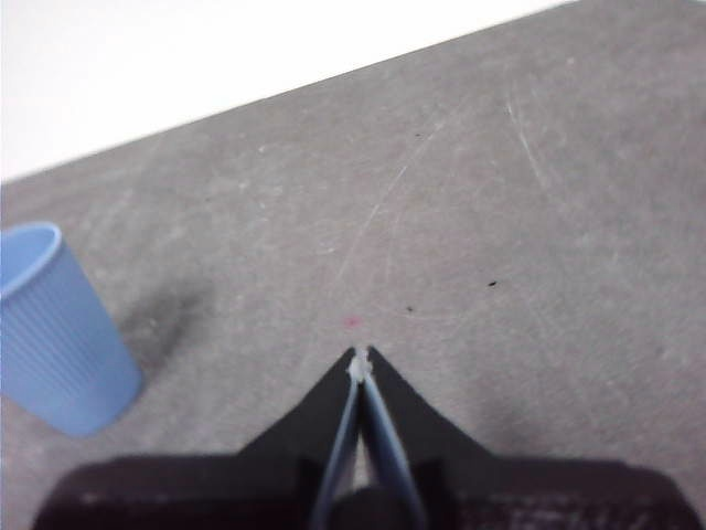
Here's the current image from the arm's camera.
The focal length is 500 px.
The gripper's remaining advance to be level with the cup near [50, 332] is 10.7 cm.
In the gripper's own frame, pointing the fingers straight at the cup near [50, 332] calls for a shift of 15.7 cm left and 5.1 cm down.
